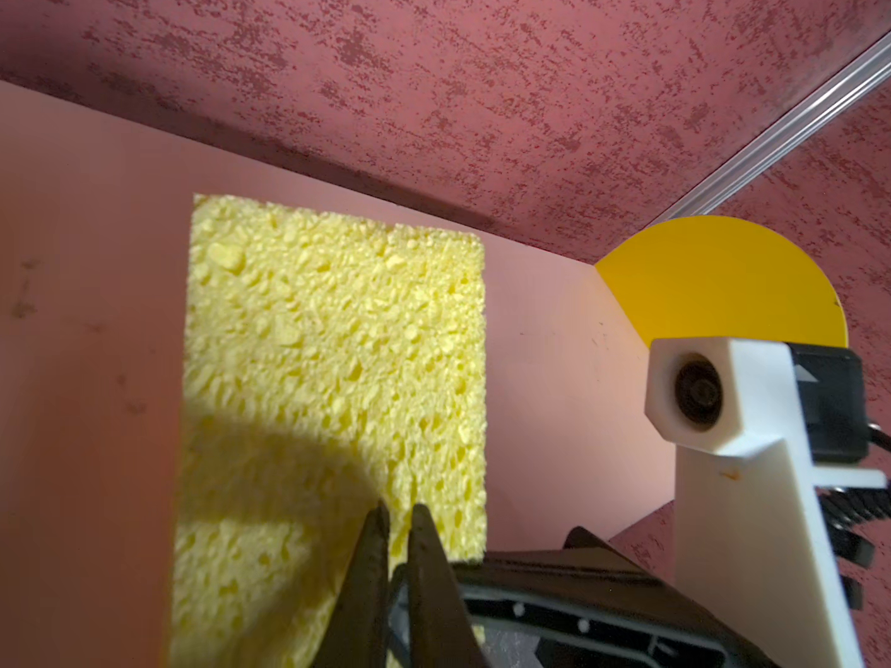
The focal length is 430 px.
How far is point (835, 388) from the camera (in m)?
0.115
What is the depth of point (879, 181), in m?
0.555
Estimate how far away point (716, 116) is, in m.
0.544
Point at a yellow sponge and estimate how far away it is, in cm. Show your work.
Position in the image: (334, 414)
Endpoints: (182, 430), (484, 445)
Span in the image = sqrt((484 - 182)**2 + (445 - 430)**2) = 302 px
Physical span ~ 7.0 cm
Distance = focal length * physical span / span in the image = 430 * 7.0 / 302 = 10.0 cm
